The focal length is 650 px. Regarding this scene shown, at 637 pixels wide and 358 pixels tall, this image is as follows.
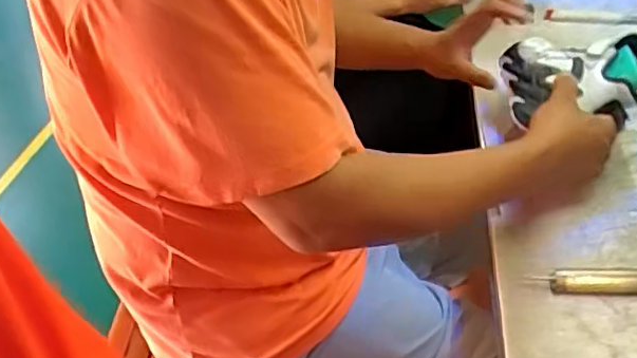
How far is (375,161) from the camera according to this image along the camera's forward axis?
0.573 metres

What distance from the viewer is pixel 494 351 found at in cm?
82.6

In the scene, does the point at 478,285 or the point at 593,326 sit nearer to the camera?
the point at 593,326

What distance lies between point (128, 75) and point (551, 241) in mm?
438

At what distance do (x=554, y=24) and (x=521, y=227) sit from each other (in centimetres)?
54.6

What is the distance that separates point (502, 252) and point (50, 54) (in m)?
0.473

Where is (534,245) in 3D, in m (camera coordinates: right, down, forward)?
(0.223, 0.069, 0.662)

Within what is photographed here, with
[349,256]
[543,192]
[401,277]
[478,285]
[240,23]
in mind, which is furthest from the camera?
[478,285]

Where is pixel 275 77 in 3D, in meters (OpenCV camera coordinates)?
(-0.034, -0.080, 0.516)

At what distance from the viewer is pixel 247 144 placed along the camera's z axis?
20.64 inches

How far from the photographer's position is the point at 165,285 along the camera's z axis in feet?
2.399

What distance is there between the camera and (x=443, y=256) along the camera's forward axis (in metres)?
1.037

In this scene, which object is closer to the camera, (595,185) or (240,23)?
(240,23)

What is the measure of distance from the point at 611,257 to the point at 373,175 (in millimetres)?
257

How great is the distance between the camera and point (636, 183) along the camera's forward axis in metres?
0.712

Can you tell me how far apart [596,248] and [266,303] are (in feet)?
1.199

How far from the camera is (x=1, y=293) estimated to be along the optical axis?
0.317 m

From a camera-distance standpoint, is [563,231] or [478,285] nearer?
[563,231]

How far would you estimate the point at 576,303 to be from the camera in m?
0.588

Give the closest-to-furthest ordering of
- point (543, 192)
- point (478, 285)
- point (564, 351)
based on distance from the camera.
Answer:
point (564, 351) < point (543, 192) < point (478, 285)

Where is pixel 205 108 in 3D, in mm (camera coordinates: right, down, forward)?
(-87, -55, 511)

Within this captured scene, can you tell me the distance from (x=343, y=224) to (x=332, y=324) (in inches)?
11.22

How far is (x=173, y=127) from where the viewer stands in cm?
52.8
